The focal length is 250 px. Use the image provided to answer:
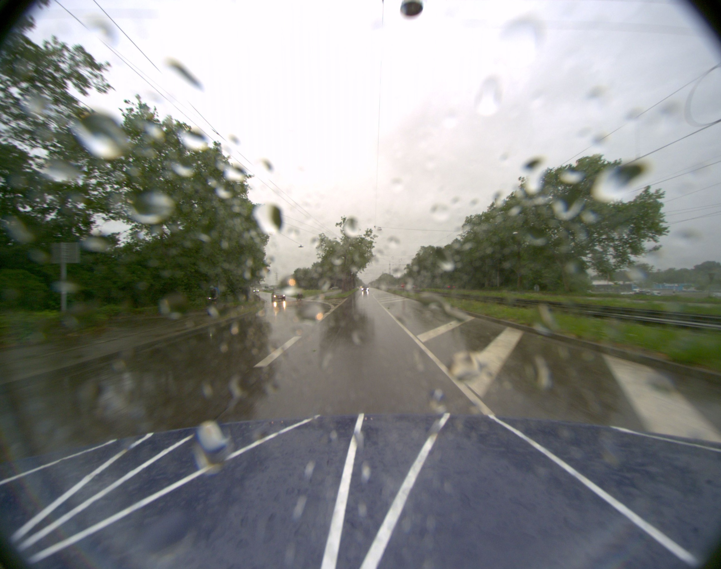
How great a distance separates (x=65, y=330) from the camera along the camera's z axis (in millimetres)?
8546

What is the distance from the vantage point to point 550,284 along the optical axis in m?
77.7

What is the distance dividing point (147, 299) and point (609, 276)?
49.4 metres

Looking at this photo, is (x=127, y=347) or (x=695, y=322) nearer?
(x=127, y=347)

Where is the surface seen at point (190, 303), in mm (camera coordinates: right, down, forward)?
(-14279, 1334, 21123)

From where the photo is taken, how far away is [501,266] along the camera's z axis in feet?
179

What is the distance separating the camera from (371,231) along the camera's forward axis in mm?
40173

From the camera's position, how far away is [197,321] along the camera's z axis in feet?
41.1

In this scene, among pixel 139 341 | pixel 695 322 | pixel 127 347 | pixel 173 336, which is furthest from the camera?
pixel 695 322

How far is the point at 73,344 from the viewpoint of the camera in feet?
28.2

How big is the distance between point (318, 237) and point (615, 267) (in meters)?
44.4

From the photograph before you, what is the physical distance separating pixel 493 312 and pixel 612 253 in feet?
116

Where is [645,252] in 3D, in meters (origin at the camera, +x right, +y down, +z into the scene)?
(34.88, -4.29, 31.18)

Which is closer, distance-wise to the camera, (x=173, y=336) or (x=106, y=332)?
(x=173, y=336)

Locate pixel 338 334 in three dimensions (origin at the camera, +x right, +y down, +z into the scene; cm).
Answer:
(-83, 163, 876)

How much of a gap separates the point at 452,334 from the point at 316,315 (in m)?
8.51

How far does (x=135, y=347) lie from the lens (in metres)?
7.14

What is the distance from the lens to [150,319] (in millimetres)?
14862

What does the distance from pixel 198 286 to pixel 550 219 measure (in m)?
42.2

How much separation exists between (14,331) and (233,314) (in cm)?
885

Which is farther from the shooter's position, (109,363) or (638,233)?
(638,233)

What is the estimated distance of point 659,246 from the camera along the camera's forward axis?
1192 inches

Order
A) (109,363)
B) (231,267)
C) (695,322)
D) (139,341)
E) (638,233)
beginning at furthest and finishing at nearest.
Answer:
(638,233) > (231,267) > (695,322) > (139,341) > (109,363)
